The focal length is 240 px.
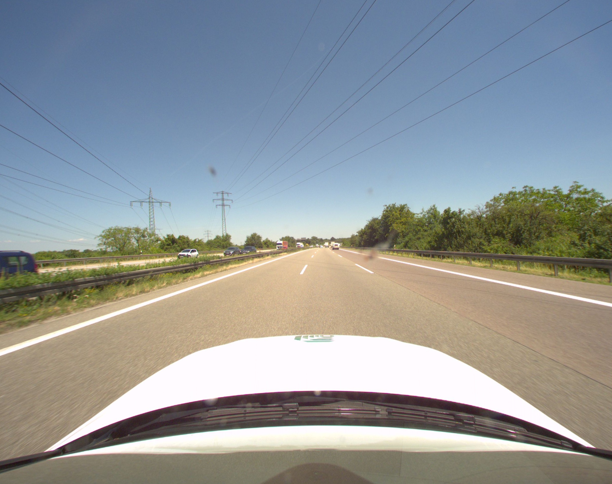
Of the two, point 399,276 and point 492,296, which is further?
point 399,276

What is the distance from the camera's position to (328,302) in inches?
248

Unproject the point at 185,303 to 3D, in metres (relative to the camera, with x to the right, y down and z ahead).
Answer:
(-3.21, 1.63, 6.60)

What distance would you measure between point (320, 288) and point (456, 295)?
161 inches

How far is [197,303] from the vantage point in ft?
21.3

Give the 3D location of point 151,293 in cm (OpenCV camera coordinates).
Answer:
(-523, 171, 839)

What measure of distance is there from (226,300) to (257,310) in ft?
5.31

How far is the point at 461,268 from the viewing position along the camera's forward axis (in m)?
13.3

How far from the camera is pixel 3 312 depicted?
18.3 ft

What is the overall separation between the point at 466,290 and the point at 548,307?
2027mm

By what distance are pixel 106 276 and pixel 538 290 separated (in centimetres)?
1376

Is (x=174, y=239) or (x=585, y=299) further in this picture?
(x=174, y=239)

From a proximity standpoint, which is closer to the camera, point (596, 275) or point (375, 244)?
point (596, 275)

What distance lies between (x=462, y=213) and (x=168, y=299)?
27412mm

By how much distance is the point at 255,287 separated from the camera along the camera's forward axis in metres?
8.78

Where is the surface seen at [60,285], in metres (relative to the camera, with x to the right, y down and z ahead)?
(-6.96, 1.22, 7.06)

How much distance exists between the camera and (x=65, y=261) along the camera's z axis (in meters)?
11.6

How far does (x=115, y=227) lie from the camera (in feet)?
187

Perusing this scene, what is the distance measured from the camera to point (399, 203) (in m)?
50.0

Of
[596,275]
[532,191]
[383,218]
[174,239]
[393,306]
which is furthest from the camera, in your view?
[383,218]

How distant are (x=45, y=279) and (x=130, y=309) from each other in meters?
2.73

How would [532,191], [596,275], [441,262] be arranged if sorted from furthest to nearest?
[532,191]
[441,262]
[596,275]

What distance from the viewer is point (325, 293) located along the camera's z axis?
24.3 feet
